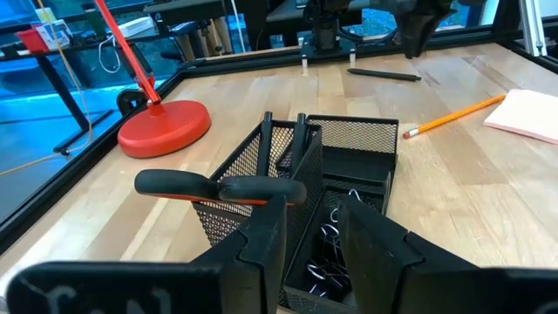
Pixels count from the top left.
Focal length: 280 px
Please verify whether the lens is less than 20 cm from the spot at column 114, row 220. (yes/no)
No.

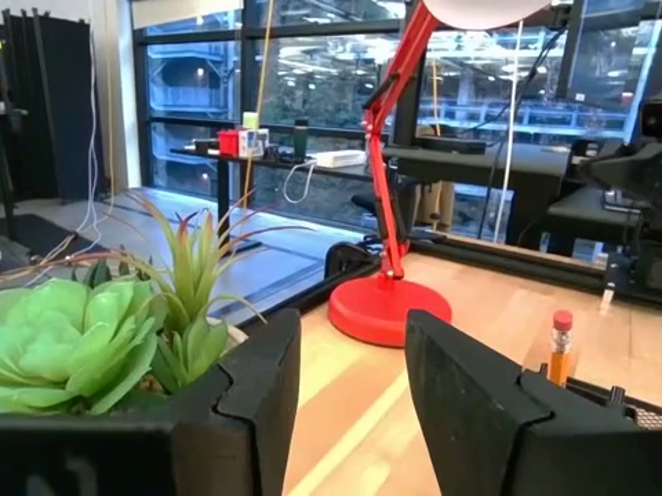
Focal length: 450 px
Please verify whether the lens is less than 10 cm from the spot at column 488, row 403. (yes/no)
Yes.

